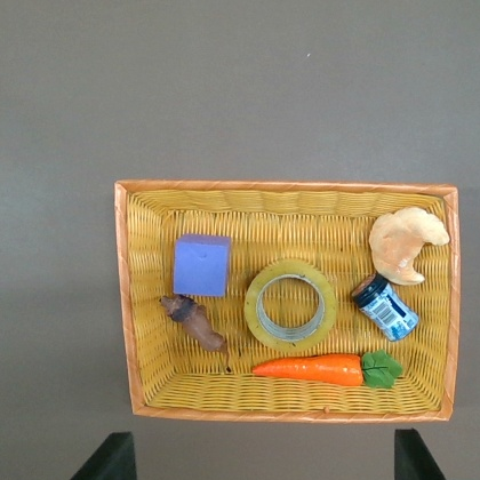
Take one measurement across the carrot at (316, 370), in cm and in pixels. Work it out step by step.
Physical size ≈ 14.1 cm
Opposite edges: (253, 370), (361, 370)
Size in pixels = 361 − 253 = 108 px
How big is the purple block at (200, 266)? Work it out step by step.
Physical size ≈ 7.0 cm
Opposite edges: (199, 295), (203, 236)
Size in pixels = √((203 − 199)² + (295 − 236)²) = 59 px
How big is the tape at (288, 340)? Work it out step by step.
Physical size ≈ 11.1 cm
Opposite edges: (264, 343), (317, 269)
Size in pixels = √((317 − 264)² + (343 − 269)²) = 91 px
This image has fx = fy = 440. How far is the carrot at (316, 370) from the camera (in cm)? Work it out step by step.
Depth = focal length × physical size / size in pixels = 440 × 14.1 / 108 = 57.4 cm
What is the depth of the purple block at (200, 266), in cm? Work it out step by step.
Depth = focal length × physical size / size in pixels = 440 × 7.0 / 59 = 52.2 cm
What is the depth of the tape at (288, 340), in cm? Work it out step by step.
Depth = focal length × physical size / size in pixels = 440 × 11.1 / 91 = 53.7 cm
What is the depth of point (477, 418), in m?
0.596
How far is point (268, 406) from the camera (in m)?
0.544
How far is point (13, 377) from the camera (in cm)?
59.1
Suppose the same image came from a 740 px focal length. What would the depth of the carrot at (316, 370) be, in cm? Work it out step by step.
Depth = focal length × physical size / size in pixels = 740 × 14.1 / 108 = 96.6 cm
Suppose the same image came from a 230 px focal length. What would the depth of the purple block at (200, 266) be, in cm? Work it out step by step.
Depth = focal length × physical size / size in pixels = 230 × 7.0 / 59 = 27.3 cm
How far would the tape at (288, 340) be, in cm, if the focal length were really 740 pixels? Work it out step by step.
Depth = focal length × physical size / size in pixels = 740 × 11.1 / 91 = 90.3 cm
